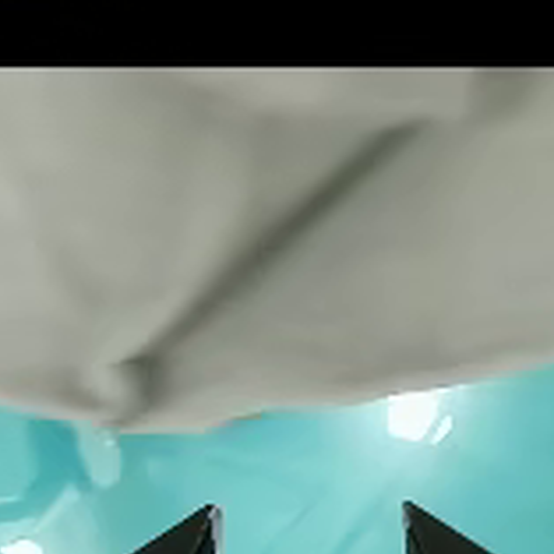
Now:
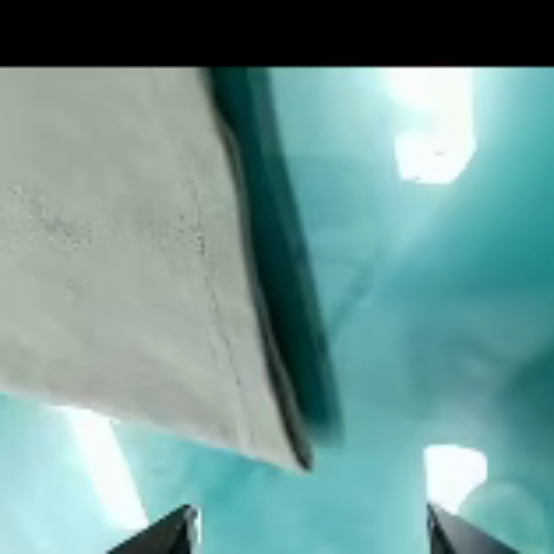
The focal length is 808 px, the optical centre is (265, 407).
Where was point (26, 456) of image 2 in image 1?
out of view
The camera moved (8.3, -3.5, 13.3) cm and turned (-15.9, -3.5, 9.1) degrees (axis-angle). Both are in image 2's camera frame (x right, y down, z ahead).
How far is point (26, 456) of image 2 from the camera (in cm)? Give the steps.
Match in image 1: out of view, so can't triangulate
Estimated depth ≈ 32.3 cm
